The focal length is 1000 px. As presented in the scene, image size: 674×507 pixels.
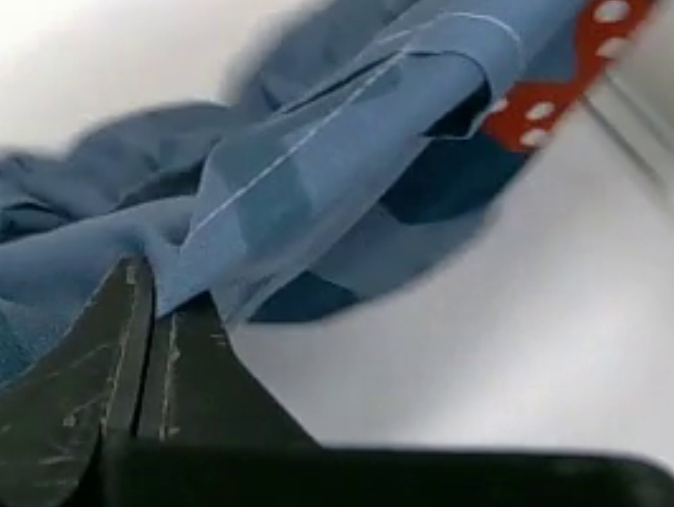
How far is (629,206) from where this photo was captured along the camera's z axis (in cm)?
71.3

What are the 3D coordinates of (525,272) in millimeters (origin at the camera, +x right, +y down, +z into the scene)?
(120, 11, 669)

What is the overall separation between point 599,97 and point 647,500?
74.8cm

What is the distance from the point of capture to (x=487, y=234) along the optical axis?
0.68 metres

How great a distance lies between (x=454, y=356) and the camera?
63.0 cm

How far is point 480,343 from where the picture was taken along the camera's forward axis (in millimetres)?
638

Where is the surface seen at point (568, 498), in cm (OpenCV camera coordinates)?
(0.8, 0.8, 3.6)

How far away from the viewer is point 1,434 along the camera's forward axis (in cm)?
8.3

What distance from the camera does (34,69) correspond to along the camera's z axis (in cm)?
64.6

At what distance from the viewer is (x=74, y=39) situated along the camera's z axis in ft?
2.18

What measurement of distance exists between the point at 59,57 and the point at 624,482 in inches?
26.19

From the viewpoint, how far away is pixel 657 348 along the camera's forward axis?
0.67m

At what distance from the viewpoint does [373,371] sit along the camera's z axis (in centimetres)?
61.2

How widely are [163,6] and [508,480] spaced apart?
696mm

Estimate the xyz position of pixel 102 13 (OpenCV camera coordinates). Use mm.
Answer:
(-165, -169, 679)
